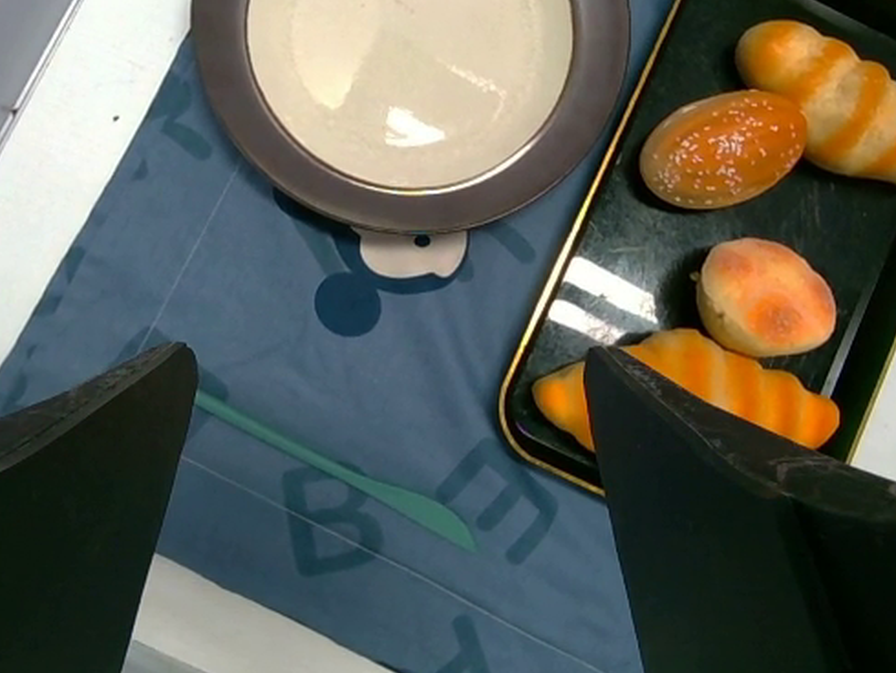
If this image were projected onto a see-through screen, is the black gold-rimmed tray located at <618, 266> on the left or right for viewers on the projector's side?
Answer:
right
Would you be wrong to say the black gold-rimmed tray located at <618, 266> is in neither the centre nor the left of the picture?
Answer:
no
